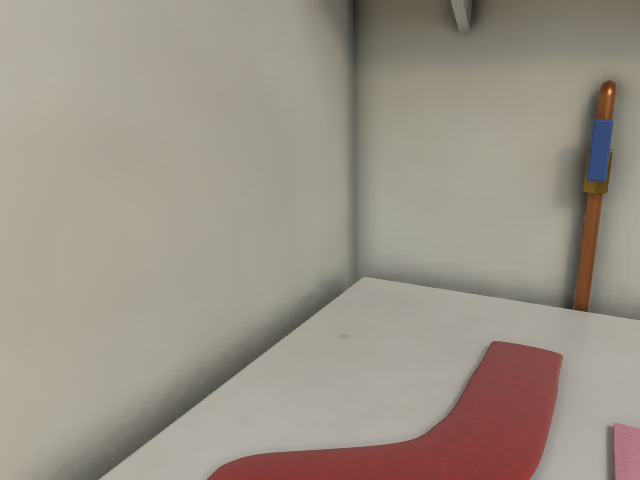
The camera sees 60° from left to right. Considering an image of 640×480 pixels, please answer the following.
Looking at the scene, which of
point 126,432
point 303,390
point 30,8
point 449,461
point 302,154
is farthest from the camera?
point 302,154

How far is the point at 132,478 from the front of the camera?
410 millimetres

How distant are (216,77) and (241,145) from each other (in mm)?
76

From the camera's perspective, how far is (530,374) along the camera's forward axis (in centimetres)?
51.9

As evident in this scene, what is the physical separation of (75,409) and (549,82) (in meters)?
0.623

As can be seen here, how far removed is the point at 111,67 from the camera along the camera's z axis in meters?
0.418

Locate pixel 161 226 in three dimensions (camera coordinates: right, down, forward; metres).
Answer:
(-0.140, -0.012, 0.485)

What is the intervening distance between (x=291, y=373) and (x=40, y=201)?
290mm

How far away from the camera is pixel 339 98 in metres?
0.761

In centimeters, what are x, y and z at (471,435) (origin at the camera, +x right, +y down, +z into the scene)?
(11.9, 15.4, 43.1)

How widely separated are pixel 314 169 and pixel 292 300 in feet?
0.569

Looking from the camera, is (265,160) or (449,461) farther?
(265,160)

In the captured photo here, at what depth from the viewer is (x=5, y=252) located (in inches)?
14.21

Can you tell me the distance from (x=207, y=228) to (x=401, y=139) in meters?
0.355

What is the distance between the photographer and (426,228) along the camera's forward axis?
2.613 ft

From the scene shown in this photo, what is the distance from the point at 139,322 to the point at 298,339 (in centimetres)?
20.6

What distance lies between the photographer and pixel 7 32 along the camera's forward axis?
1.133 feet

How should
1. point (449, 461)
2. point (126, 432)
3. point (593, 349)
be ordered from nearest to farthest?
point (449, 461) → point (126, 432) → point (593, 349)

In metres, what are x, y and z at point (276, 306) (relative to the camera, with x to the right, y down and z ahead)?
(-0.054, 0.082, 0.675)

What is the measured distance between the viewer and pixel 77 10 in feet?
1.270

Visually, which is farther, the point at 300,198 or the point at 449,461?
the point at 300,198

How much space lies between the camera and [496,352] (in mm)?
563

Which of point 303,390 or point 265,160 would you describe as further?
point 265,160
